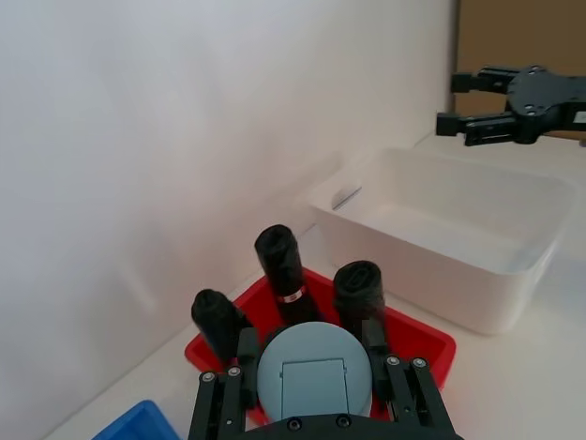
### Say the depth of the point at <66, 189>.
About 37.8 cm

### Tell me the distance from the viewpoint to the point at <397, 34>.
About 67.5 cm

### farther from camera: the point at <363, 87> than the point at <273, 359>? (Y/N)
Y

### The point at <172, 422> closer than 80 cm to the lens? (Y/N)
Y

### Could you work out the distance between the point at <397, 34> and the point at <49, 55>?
About 57.1 cm

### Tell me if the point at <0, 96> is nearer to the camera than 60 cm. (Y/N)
Y

